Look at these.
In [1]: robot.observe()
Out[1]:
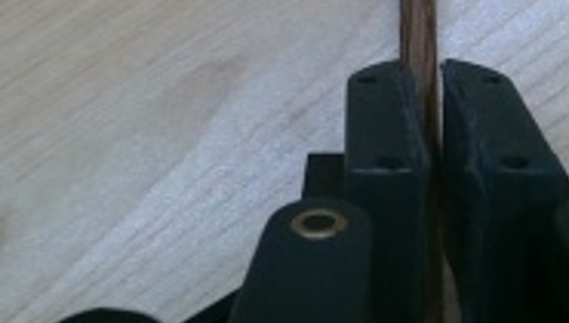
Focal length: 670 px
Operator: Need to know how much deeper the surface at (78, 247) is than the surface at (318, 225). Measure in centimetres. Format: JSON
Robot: {"estimate_cm": 5.0}
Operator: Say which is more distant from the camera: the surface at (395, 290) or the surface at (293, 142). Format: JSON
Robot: {"estimate": "surface at (293, 142)"}
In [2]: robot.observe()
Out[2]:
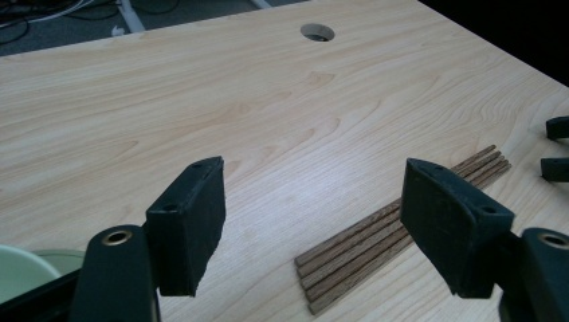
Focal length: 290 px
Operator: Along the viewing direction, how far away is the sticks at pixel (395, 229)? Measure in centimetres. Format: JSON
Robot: {"estimate_cm": 22.9}
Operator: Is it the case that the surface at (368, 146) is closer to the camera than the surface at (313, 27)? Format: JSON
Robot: {"estimate": true}
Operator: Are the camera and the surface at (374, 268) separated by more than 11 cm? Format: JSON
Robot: {"estimate": true}
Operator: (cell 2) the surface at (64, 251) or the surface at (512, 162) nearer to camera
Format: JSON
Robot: {"estimate": "surface at (64, 251)"}
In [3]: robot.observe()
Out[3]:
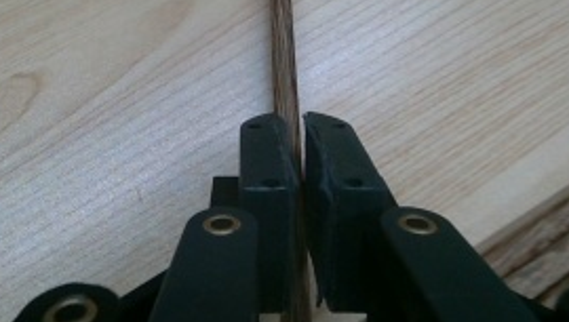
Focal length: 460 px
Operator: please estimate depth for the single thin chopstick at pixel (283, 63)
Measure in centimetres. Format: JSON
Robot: {"estimate_cm": 13.3}
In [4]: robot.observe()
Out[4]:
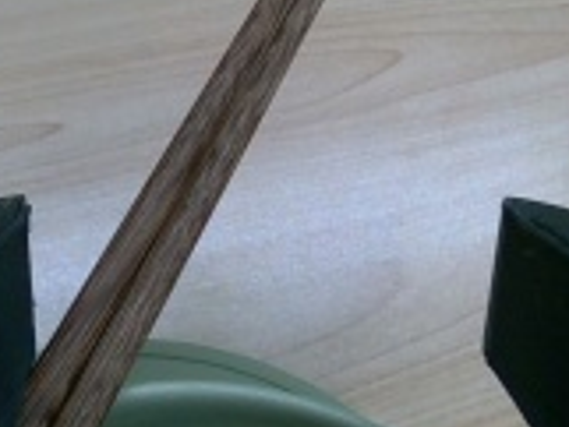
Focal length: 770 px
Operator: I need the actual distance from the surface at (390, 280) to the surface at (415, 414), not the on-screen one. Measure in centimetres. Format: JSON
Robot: {"estimate_cm": 3.3}
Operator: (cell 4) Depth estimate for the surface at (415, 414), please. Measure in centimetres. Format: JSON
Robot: {"estimate_cm": 18.2}
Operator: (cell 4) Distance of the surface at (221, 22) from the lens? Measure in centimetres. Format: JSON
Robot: {"estimate_cm": 21.8}
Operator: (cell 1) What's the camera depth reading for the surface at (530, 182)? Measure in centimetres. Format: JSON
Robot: {"estimate_cm": 7.4}
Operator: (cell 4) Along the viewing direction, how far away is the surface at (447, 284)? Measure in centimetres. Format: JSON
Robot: {"estimate_cm": 19.8}
